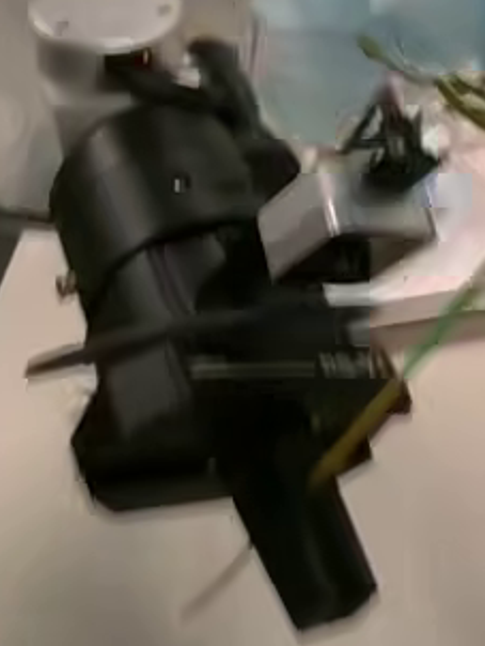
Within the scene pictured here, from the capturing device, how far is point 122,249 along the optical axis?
276 mm

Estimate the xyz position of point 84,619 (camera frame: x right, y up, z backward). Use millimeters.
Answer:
(-87, -164, -495)

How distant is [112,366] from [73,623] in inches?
11.14

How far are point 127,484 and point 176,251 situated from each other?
0.253 feet

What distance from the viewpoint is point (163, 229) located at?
0.899ft

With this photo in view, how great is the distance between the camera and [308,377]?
25.0cm

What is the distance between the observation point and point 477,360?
57.6 cm

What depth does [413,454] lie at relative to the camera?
0.525 m

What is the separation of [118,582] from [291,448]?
0.935ft

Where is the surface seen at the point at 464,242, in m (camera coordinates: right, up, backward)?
(0.183, 0.066, -0.676)

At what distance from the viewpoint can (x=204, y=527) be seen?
52.3 centimetres

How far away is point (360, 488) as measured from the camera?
514 mm

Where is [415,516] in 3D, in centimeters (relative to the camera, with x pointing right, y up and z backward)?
(10.0, -11.1, -48.8)

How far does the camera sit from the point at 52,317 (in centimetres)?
75.2

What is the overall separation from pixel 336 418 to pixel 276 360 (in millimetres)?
30

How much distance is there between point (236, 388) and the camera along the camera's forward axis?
0.799 feet
